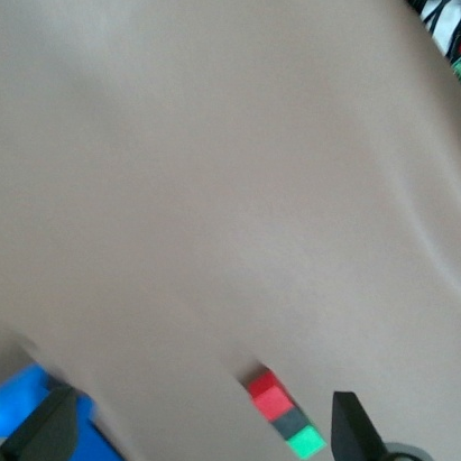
Prompt: Say how far the tool tip is from the green cube at column 307, row 442.
Response: 40.3 cm from the fingertips.

